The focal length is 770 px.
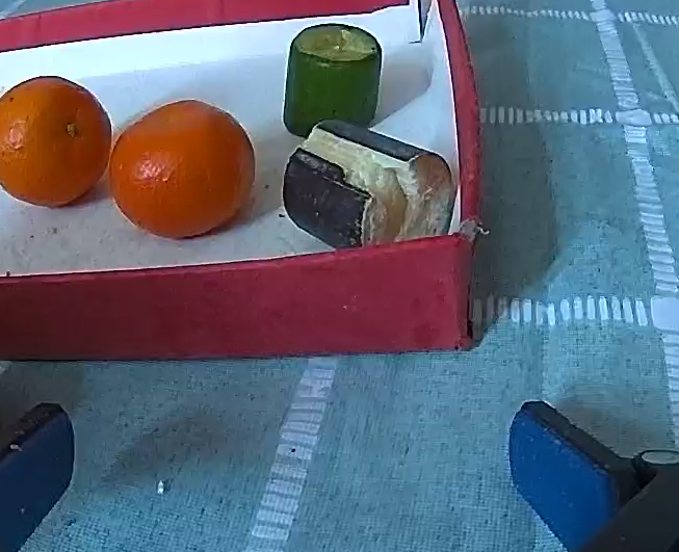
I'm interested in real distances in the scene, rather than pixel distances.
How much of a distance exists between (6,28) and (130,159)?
0.165 m

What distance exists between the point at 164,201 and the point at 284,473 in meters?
0.092

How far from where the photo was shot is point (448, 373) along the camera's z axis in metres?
0.185

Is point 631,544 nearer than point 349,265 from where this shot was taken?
Yes

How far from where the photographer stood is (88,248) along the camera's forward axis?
0.774 ft

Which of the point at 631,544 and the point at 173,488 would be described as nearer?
the point at 631,544

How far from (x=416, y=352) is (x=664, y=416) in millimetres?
62

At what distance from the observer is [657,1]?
1.168ft

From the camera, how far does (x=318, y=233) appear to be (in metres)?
0.210

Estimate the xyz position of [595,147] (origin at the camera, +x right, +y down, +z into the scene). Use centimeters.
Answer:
(8.8, -4.3, 25.4)

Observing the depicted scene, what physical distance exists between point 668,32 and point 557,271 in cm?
18.5

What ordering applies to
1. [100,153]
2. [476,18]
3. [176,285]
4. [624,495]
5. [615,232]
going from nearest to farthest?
1. [624,495]
2. [176,285]
3. [615,232]
4. [100,153]
5. [476,18]

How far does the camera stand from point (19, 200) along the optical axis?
0.859ft

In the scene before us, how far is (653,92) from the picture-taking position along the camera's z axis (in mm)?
284

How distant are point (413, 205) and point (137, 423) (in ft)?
0.288

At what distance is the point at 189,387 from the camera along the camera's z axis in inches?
7.43

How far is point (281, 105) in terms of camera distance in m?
0.295

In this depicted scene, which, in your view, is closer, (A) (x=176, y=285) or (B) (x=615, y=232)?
(A) (x=176, y=285)

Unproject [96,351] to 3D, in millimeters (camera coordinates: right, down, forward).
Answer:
(-62, 20, 192)

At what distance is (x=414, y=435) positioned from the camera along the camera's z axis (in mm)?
171

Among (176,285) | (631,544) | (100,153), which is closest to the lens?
(631,544)

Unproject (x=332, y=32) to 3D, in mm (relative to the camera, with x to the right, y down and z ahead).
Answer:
(-2, -86, 268)

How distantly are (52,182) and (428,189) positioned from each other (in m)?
0.123
